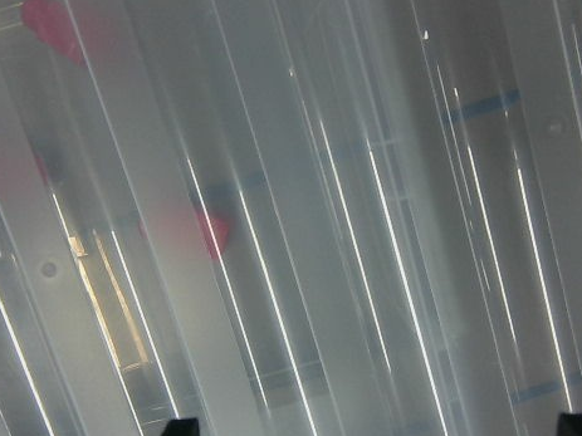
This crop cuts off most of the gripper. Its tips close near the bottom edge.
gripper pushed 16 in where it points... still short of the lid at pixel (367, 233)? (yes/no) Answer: no
